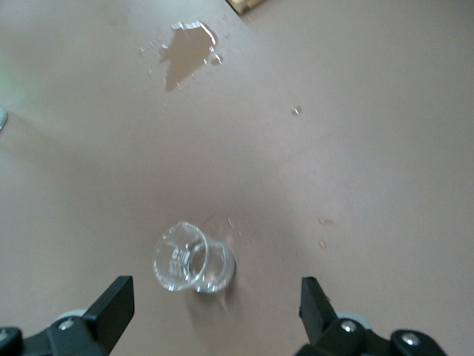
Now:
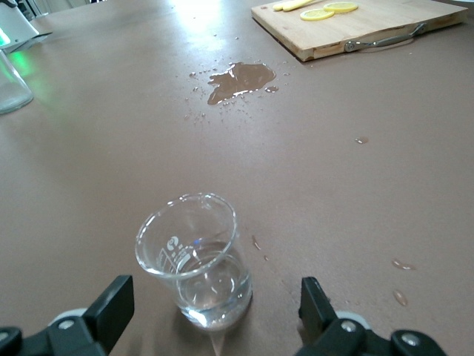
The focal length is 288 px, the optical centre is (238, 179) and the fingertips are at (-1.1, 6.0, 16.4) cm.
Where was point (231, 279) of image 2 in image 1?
[220, 257]
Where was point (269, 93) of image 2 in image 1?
[215, 66]
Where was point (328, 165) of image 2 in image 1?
[272, 143]
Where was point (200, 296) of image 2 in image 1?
[205, 275]
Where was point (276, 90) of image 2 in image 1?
[221, 60]
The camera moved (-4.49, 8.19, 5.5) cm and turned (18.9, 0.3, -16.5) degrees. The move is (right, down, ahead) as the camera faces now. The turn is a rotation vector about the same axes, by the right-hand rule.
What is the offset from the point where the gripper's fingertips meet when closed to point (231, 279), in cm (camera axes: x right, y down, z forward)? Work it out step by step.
Match in image 1: (220, 257)
Lens distortion: small
Without the rotation = (220, 257) rotated by (-18.9, -0.3, 16.5) degrees = (176, 362)
Parallax in y = 362 − 279 = 83 px
Pixels from centre = 362 − 179 = 183 px
Depth = (focal length × move down − pixels from centre × move ahead) ÷ parallax = (288 × 8.19 − 183 × 5.5) ÷ 83 = (2358.72 − 1006.5) ÷ 83 = 1352.22 ÷ 83 = 16.3 cm
Right of the camera = (x − centre x) × depth ÷ focal length = (231 − 238) × 16.3 ÷ 288 = -0.4 cm
Down from the camera = (y − centre y) × depth ÷ focal length = (279 − 179) × 16.3 ÷ 288 = 5.7 cm
Offset = (right, down, depth) − fingertips = (-0.4, 5.7, 16.3) − (-1.1, 6.0, 16.4) = (0.7, -0.3, -0.1) cm
Would the fingertips close on that exact spot? yes
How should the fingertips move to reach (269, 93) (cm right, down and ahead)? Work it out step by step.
Match in image 1: (215, 66)
Lens distortion: small
Without the rotation = (215, 66) rotated by (-18.9, -0.3, 16.5) degrees = (233, 163)
Parallax in y = 163 − 93 = 70 px
Pixels from centre = 163 − 179 = -16 px
Depth = (focal length × move down − pixels from centre × move ahead) ÷ parallax = (288 × 8.19 − (-16) × 5.5) ÷ 70 = (2358.72 − (-88)) ÷ 70 = 2446.72 ÷ 70 = 35.0 cm
Right of the camera = (x − centre x) × depth ÷ focal length = (269 − 238) × 35.0 ÷ 288 = 3.8 cm
Down from the camera = (y − centre y) × depth ÷ focal length = (93 − 179) × 35.0 ÷ 288 = -10.5 cm
Offset = (right, down, depth) − fingertips = (3.8, -10.5, 35.0) − (-1.1, 6.0, 16.4) = (4.9, -16.5, 18.6) cm
Would the fingertips close on that exact spot? no
